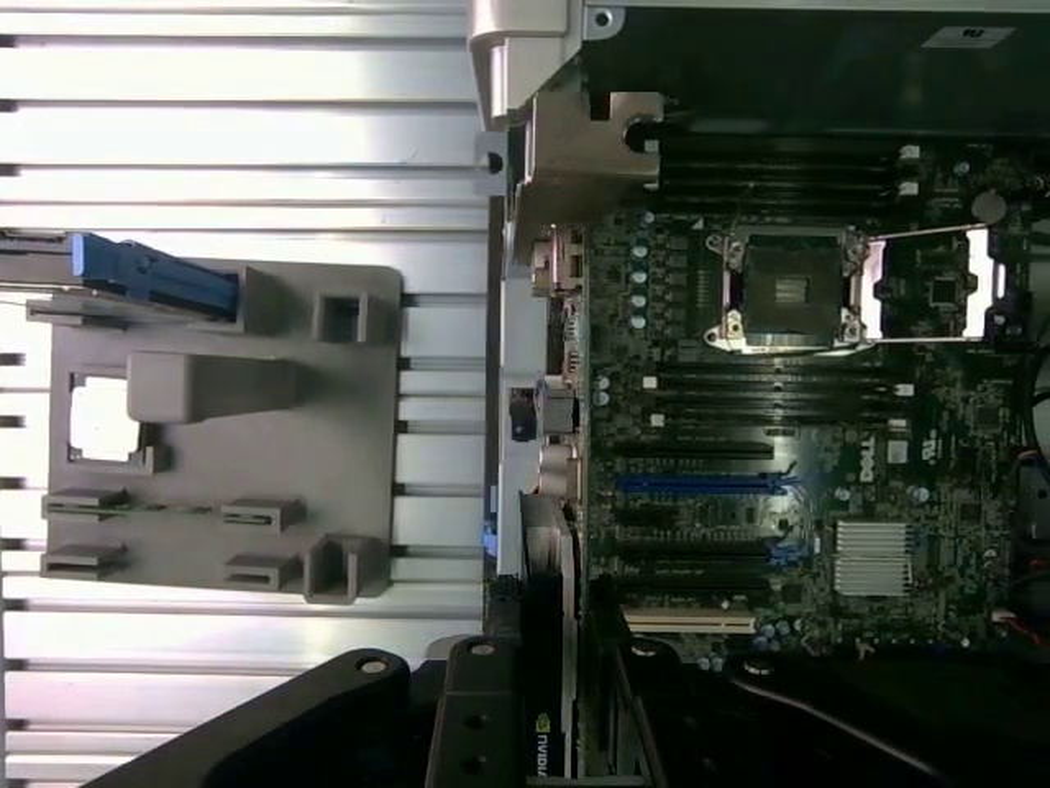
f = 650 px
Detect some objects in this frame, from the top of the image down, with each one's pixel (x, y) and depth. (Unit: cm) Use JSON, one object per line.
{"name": "green computer motherboard", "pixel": [801, 429], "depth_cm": 38.5}
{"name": "silver cpu chip", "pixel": [100, 429], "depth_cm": 39.0}
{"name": "silver heat sink", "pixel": [871, 558], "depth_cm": 38.2}

